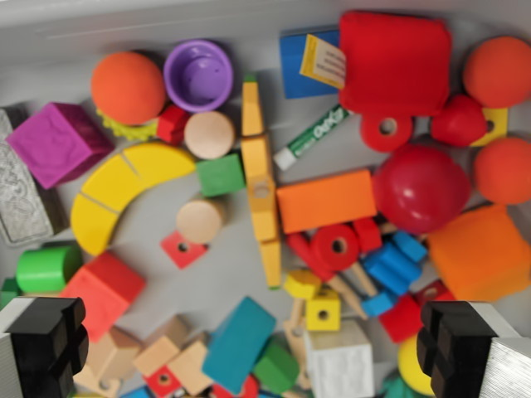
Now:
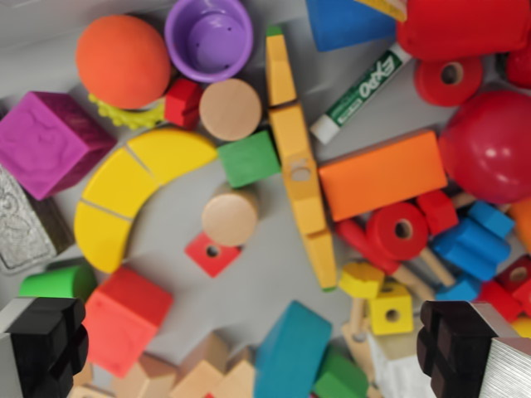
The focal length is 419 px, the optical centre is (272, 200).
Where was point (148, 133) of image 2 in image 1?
[141, 145]
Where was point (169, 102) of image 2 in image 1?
[161, 122]
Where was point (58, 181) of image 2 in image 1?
[63, 175]
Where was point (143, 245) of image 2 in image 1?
[126, 235]
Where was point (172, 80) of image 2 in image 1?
[165, 105]
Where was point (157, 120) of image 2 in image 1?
[150, 135]
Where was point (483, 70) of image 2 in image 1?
[413, 127]
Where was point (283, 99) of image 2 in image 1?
[251, 132]
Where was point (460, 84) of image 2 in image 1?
[393, 135]
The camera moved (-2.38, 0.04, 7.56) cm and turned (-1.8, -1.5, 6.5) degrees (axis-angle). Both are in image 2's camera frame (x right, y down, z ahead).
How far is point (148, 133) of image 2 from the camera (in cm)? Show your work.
Match in image 1: (141, 145)
Lens distortion: small
With the camera's turn undone = (141, 145) rotated by (1.8, 1.5, -6.5) degrees = (146, 147)
Shift in y = 147 − 133 = 14 px
Pixels from centre = 147 − 200 = -53 px
Depth = (focal length × move down − pixels from centre × move ahead) / shift = (419 × 0.04 − (-53) × 7.56) / 14 = (16.76 − (-400.68)) / 14 = 417.44 / 14 = 29.8 cm
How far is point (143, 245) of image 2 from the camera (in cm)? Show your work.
Match in image 1: (126, 235)
Lens distortion: small
With the camera's turn undone = (126, 235) rotated by (1.8, 1.5, -6.5) degrees = (143, 237)
Shift in y = 237 − 245 = -8 px, too small to triangulate
Depth ≈ 36.1 cm
